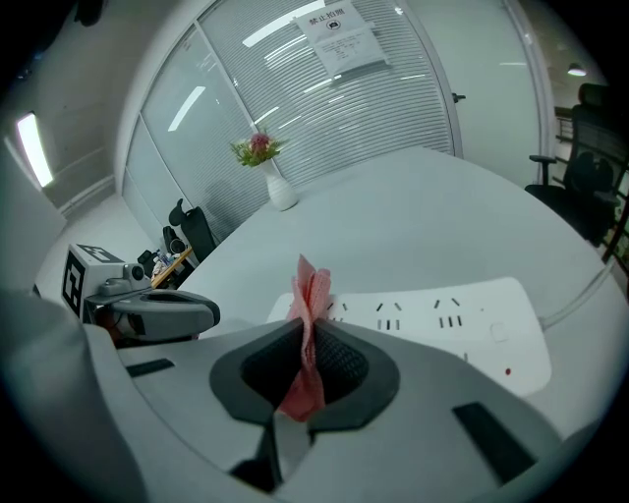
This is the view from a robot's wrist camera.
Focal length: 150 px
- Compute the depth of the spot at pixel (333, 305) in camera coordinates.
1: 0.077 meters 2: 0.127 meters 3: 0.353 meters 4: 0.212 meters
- 2: 0.127 meters
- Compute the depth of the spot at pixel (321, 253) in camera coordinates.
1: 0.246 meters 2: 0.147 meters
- 1: 0.246 meters
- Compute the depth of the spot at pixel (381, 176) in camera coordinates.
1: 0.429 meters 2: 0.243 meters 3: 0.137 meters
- 1: 0.429 meters
